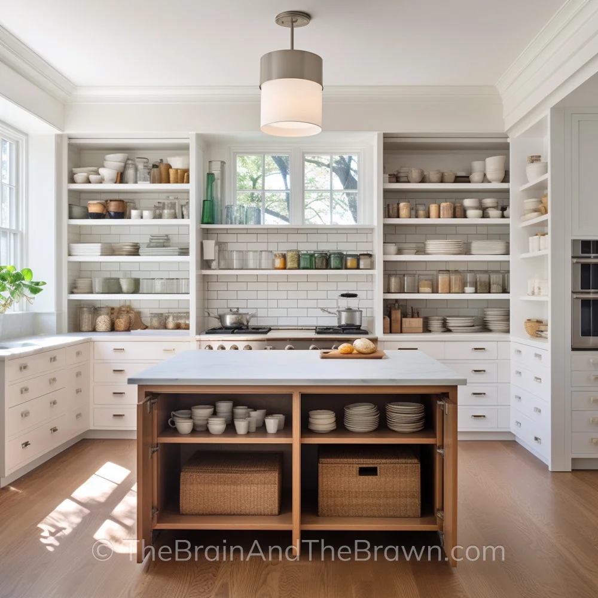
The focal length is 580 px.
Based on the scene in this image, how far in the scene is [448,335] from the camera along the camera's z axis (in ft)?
17.2

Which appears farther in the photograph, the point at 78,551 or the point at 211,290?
the point at 211,290

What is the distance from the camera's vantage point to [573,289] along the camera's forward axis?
4375 millimetres

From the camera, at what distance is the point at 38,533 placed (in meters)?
3.14

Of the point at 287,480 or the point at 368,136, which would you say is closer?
the point at 287,480

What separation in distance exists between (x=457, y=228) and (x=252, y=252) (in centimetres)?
206

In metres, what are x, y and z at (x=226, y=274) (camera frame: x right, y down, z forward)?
(-0.70, -0.24, 5.59)

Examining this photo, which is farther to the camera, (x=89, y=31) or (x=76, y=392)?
(x=76, y=392)

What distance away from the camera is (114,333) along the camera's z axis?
17.8 ft

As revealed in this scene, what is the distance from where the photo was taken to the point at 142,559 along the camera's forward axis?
2.74m

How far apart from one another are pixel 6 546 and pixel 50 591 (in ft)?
1.95

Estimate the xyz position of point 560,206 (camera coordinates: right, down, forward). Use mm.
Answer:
(1972, -701, 4375)

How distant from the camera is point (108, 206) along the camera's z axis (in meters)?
5.59

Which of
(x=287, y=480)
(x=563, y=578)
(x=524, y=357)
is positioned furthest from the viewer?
(x=524, y=357)

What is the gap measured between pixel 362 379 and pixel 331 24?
2571mm

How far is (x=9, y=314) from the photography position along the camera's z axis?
16.3 feet

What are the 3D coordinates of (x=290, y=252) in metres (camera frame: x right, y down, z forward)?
(-0.08, -0.44, 5.57)

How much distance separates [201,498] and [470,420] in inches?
121

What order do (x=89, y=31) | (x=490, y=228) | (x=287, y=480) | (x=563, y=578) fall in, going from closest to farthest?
(x=563, y=578) < (x=287, y=480) < (x=89, y=31) < (x=490, y=228)

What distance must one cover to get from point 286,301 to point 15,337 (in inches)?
97.9

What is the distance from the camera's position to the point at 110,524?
328 centimetres

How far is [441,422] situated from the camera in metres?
2.80

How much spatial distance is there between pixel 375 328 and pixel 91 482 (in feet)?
9.03
